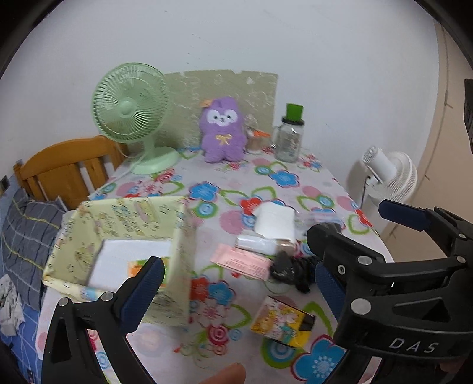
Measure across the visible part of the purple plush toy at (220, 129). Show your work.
Physical size: about 12.6 cm
Opposite edges: (201, 131), (242, 127)
Size in pixels = sqrt((242 - 201)^2 + (131 - 127)^2) = 41 px
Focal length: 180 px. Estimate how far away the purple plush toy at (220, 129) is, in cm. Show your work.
Distance from the camera = focal length * physical size / size in pixels = 180 * 12.6 / 41 = 55.3 cm
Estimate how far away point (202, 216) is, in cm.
36.2
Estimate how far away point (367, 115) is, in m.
0.599
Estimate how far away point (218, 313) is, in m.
0.217
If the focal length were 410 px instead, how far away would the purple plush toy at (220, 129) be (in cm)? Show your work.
Distance from the camera = focal length * physical size / size in pixels = 410 * 12.6 / 41 = 126.0 cm
